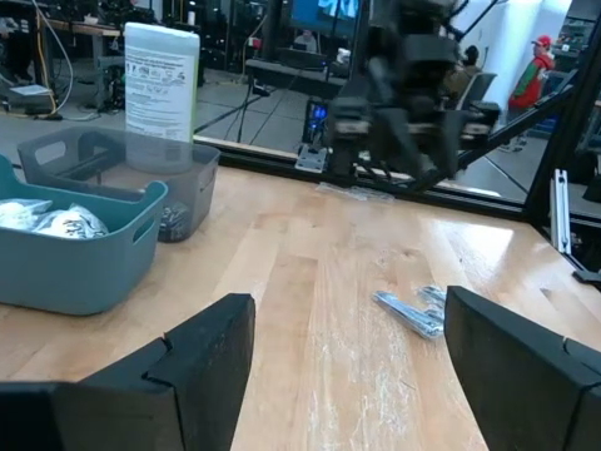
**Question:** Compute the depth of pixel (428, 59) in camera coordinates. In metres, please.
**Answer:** 0.389

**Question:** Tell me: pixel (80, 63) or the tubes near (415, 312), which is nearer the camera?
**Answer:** tubes near (415, 312)

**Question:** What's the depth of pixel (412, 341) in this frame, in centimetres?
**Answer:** 36.4

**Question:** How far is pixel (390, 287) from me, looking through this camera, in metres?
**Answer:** 0.444

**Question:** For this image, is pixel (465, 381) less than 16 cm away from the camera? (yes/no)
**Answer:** Yes.

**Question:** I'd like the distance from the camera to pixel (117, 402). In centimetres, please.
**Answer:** 4.4

